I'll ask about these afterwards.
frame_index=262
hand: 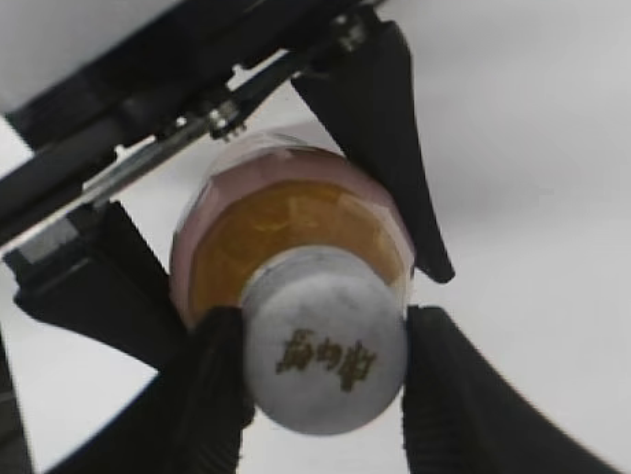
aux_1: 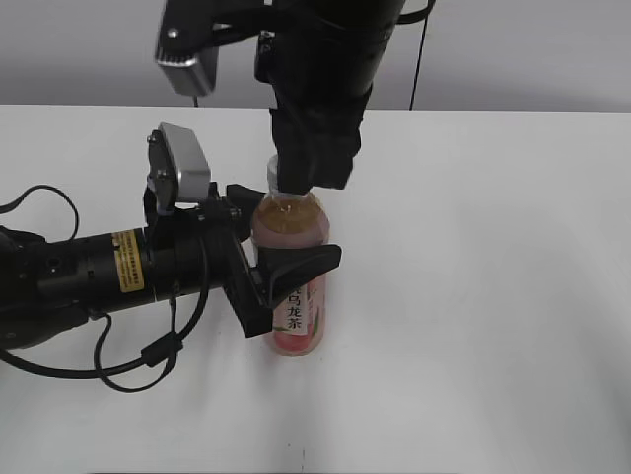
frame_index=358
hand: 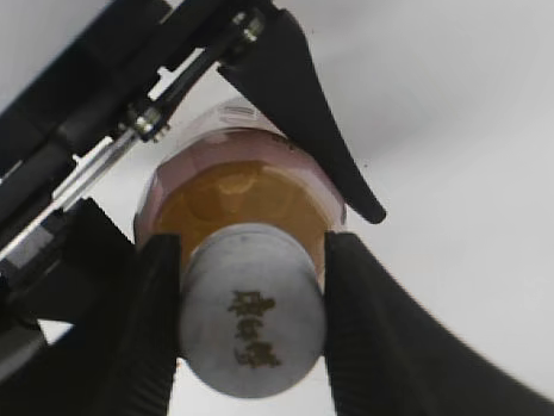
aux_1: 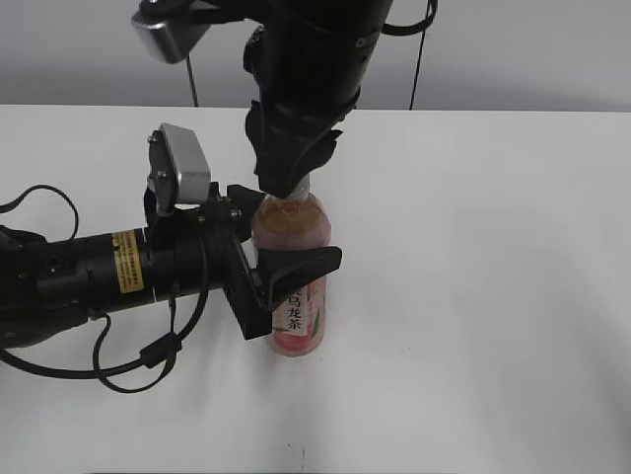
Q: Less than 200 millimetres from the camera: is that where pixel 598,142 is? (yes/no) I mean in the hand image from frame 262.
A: no
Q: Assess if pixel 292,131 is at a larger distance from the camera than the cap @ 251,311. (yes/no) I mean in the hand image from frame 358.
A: yes
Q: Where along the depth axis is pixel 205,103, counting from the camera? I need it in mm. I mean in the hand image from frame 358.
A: roughly 317 millimetres
